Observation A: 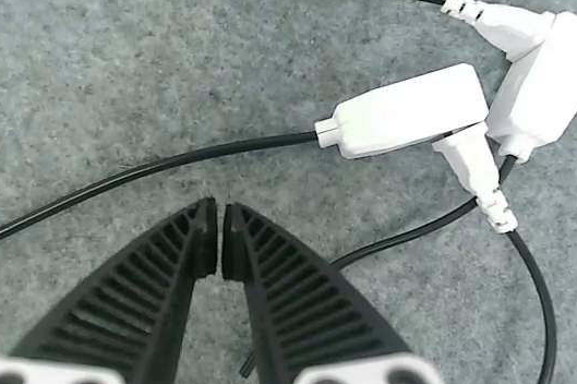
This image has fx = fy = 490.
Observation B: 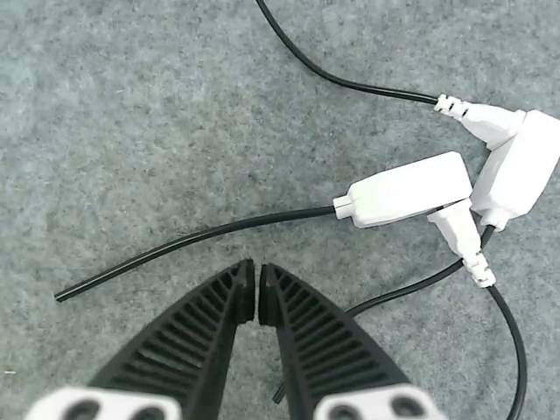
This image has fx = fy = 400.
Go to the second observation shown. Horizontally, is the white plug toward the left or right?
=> right
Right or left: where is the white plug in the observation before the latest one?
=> right
